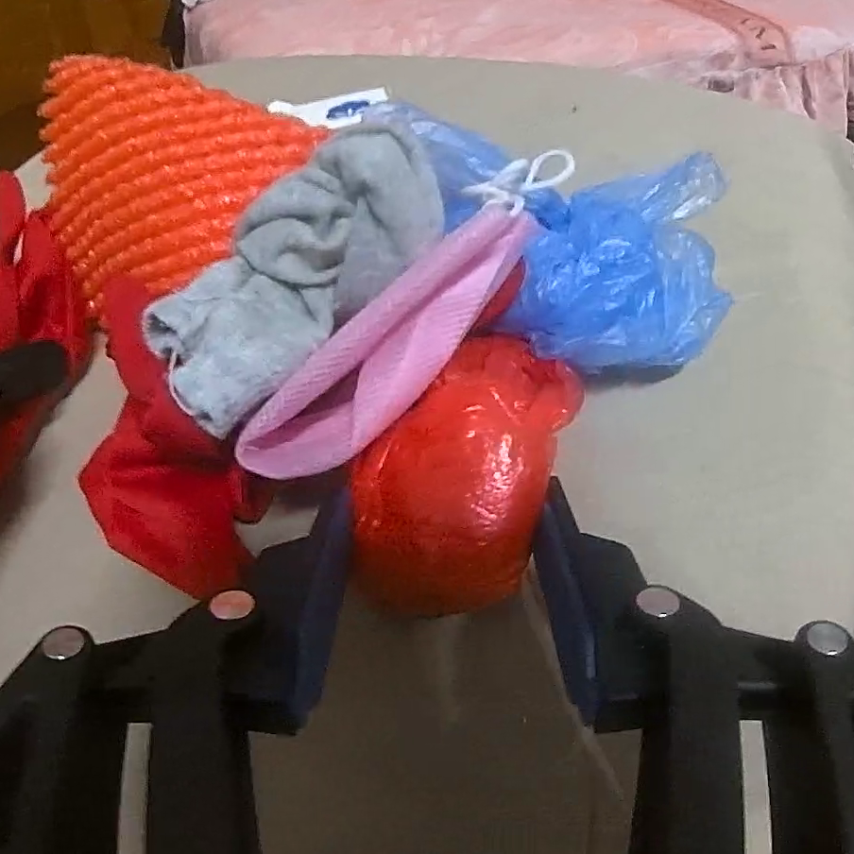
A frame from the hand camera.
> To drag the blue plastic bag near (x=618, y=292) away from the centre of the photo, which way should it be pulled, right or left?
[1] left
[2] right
2
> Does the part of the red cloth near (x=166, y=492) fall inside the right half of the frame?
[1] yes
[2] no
2
